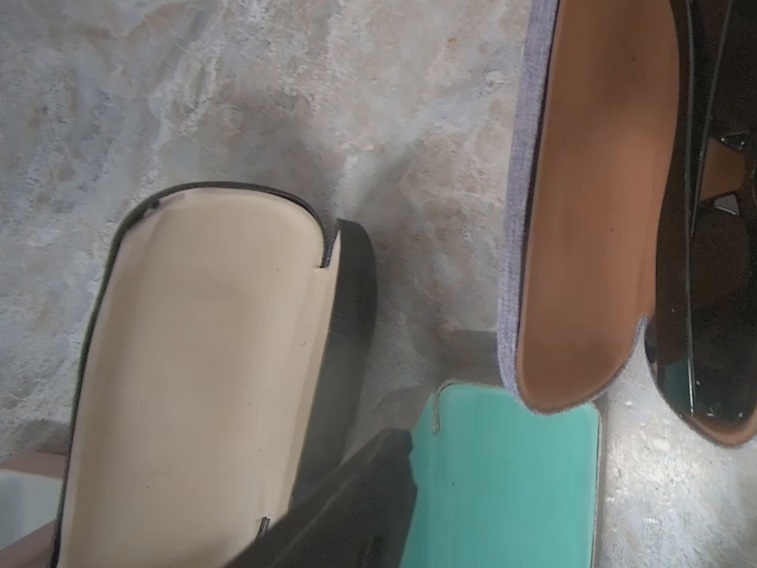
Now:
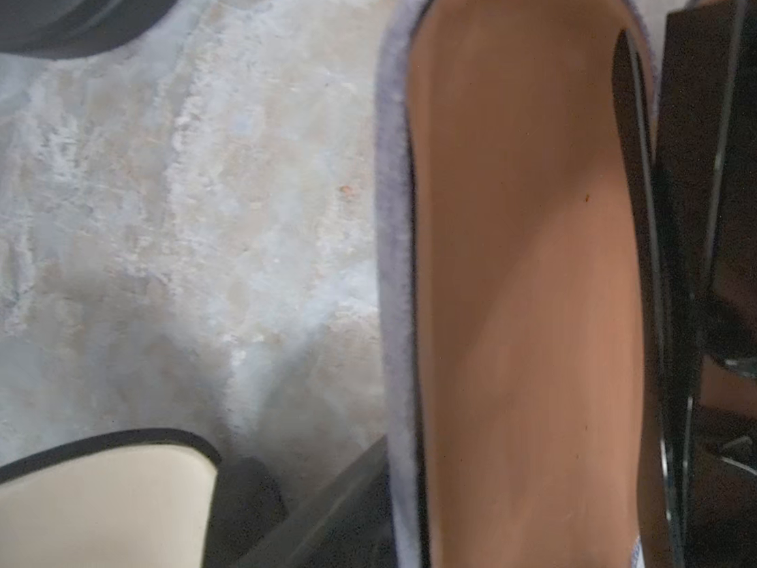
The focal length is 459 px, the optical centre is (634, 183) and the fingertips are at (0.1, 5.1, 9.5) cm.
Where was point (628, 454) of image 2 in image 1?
[645, 241]
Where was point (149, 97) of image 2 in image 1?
out of view
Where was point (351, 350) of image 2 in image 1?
[436, 160]
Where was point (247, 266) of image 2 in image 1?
[372, 92]
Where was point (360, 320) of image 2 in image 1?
[446, 137]
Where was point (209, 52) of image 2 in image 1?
out of view
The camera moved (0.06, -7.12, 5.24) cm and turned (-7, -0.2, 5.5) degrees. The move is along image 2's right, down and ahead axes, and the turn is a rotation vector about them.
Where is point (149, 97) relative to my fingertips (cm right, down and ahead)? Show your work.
Match in image 1: out of view, so can't triangulate
Depth by eye ≈ 13.0 cm
Right of the camera = (x − centre x) × depth / focal length = (149 − 634) × 13.0 / 459 = -13.7 cm
Down from the camera = (y − centre y) × depth / focal length = (97 − 183) × 13.0 / 459 = -2.4 cm
Offset = (right, down, depth) − fingertips = (-13.7, -2.4, 13.0) − (0.1, 5.1, 9.5) = (-13.8, -7.5, 3.5) cm
Is that point where the fingertips would close? no
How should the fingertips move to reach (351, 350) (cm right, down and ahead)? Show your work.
Match in image 1: (436, 160)
Lens distortion: small
Without the rotation = (436, 160) rotated by (7, 0.2, -5.5) degrees = (432, 123)
Parallax in y = 123 − 350 = -227 px
Pixels from centre = 123 − 183 = -60 px
Depth = (focal length × move down − pixels from centre × move ahead) / parallax = (459 × (-7.12) − (-60) × 5.24) / (-227) = (-3268.08 − (-314.4)) / (-227) = -2953.68 / (-227) = 13.0 cm
Right of the camera ≈ -8.0 cm
Down from the camera ≈ 4.4 cm
Offset = (right, down, depth) − fingertips = (-8.0, 4.4, 13.0) − (0.1, 5.1, 9.5) = (-8.1, -0.7, 3.5) cm
Is that point where the fingertips would close? no
